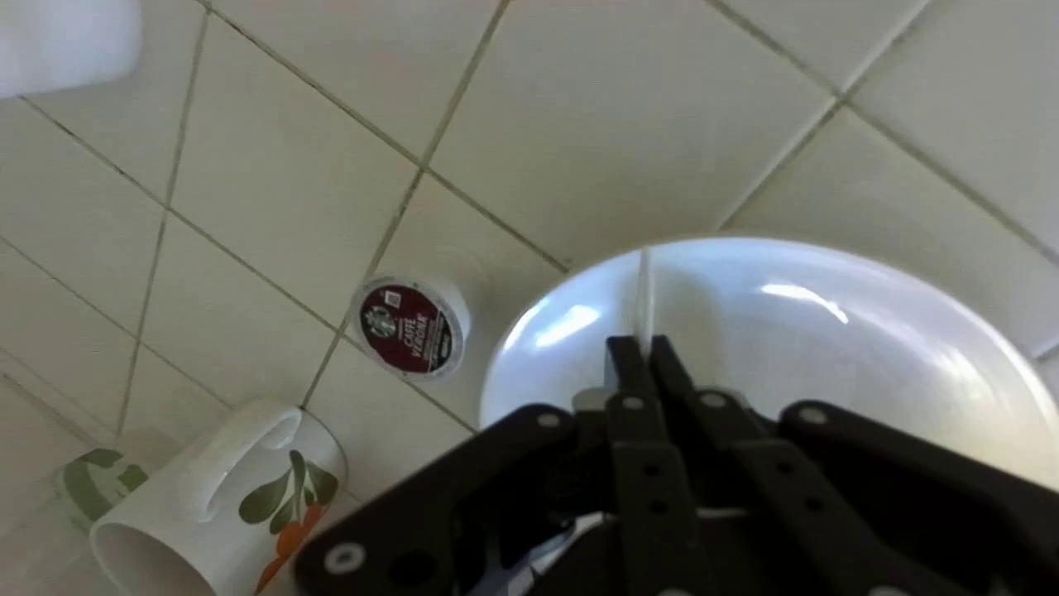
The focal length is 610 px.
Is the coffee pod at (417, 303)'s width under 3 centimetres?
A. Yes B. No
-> B. No
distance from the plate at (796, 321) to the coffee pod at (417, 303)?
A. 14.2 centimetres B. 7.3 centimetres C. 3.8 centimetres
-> A. 14.2 centimetres
